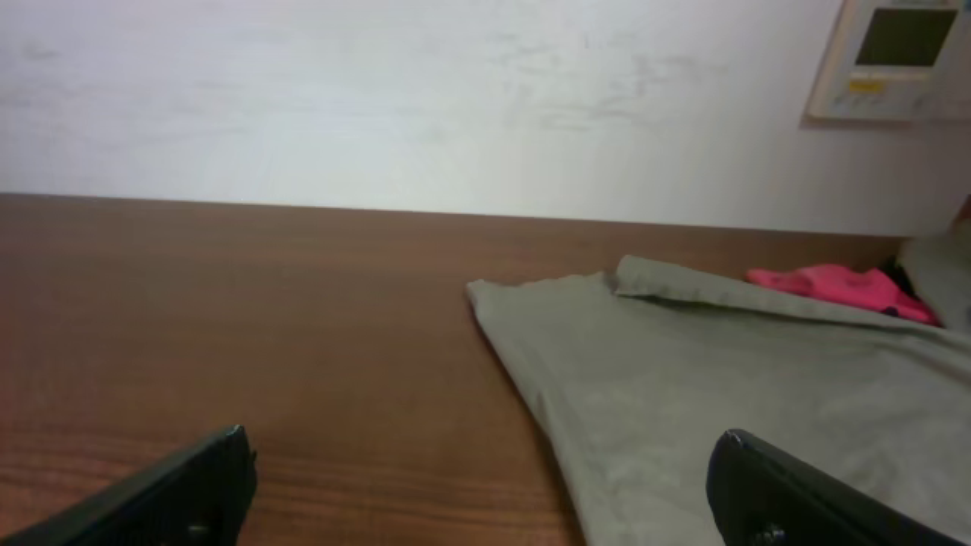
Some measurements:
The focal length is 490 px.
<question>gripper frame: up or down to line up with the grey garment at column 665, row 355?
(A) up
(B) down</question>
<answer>B</answer>
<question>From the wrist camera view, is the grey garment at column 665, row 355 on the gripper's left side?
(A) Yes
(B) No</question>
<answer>B</answer>
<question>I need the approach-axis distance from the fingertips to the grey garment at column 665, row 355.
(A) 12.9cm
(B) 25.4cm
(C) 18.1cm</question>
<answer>B</answer>
